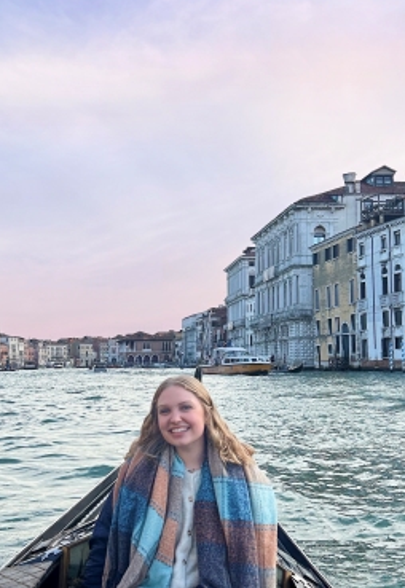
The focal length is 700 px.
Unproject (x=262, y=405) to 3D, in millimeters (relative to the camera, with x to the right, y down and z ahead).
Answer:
(1455, 2725, 17125)

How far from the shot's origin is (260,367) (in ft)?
126

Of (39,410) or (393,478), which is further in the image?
(39,410)

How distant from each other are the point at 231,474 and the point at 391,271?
3448 centimetres

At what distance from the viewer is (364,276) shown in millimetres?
37429

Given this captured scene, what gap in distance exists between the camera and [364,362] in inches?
1470

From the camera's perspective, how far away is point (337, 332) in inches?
1615

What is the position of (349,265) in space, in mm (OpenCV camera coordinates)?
(8037, -1534, 39079)

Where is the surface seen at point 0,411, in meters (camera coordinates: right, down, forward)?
(-4.92, 2.88, 16.85)

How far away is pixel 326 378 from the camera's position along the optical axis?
30.9 meters

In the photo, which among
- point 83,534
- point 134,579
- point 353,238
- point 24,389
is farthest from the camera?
point 353,238

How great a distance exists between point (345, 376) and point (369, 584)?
91.0ft

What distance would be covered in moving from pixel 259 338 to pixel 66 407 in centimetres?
3680

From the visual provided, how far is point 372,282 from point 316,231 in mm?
9313

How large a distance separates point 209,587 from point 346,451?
7541 millimetres

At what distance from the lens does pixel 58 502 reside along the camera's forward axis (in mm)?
6089

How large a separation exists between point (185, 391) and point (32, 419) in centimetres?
1343

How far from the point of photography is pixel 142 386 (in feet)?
106

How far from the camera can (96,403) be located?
19.8 meters

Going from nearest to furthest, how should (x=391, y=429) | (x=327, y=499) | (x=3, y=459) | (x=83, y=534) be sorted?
(x=83, y=534)
(x=327, y=499)
(x=3, y=459)
(x=391, y=429)

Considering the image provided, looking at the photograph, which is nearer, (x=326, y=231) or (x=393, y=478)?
(x=393, y=478)

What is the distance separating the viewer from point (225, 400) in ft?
64.8

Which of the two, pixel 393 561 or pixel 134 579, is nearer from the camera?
pixel 134 579
